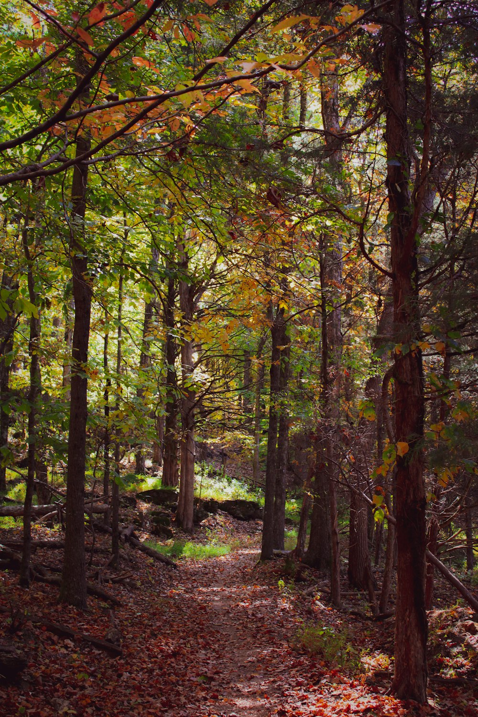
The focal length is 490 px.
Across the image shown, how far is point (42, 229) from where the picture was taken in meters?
5.10

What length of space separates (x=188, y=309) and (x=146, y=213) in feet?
26.4

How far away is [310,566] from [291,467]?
50.4 ft

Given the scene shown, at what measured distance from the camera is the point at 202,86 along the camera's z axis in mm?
1890

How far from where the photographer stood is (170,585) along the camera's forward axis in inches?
388

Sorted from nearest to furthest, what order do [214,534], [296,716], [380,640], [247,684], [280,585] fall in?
[296,716] < [247,684] < [380,640] < [280,585] < [214,534]

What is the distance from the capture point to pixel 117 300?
771 cm

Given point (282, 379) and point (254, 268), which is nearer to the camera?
point (254, 268)

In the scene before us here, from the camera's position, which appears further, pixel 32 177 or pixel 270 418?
pixel 270 418

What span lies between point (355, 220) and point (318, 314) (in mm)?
7053

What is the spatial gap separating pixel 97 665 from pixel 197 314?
31.9 ft

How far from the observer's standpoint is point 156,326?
6246mm

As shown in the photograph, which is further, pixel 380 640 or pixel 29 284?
pixel 380 640

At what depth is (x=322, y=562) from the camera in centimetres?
1171

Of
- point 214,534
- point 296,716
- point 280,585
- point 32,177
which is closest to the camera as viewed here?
point 32,177

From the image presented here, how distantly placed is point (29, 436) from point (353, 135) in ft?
16.5

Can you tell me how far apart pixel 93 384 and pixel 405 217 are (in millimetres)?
6909

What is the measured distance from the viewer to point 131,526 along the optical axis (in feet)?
38.7

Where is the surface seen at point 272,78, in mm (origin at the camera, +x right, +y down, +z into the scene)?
(265, -2236, 3898)

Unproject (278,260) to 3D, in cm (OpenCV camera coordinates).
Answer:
(59, -145, 722)

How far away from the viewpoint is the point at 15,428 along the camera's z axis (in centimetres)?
836

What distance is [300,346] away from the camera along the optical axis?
49.0 ft

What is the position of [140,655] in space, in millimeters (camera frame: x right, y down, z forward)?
(-1186, 3587, 5891)
